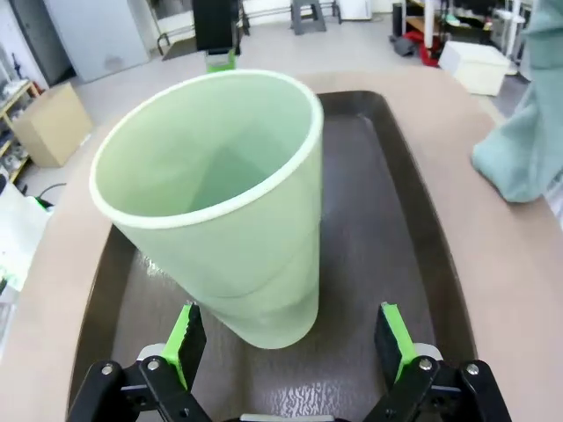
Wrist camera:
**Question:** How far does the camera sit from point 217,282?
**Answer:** Approx. 11.4 centimeters.

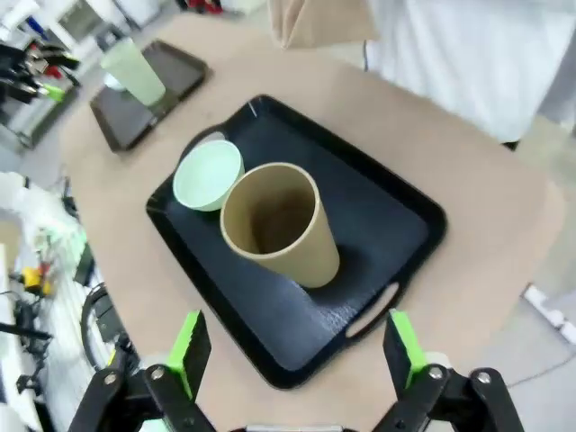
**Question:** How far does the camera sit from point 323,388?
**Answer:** Approx. 34.1 centimeters.

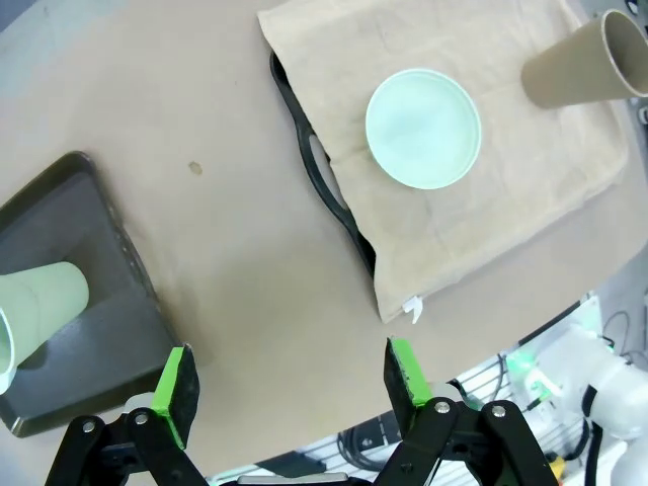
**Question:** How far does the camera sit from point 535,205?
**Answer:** Approx. 38.2 centimeters.

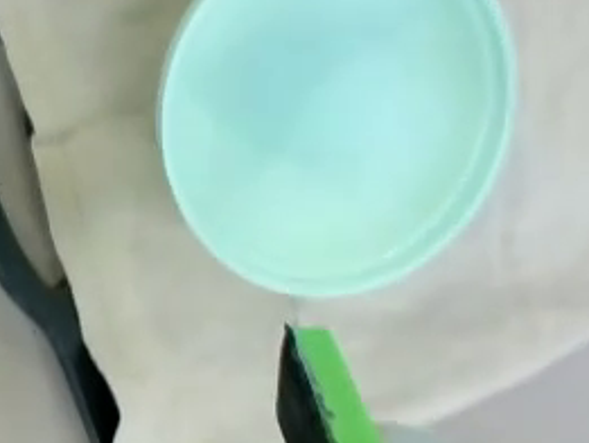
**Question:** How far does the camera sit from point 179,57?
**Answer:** Approx. 21.6 centimeters.

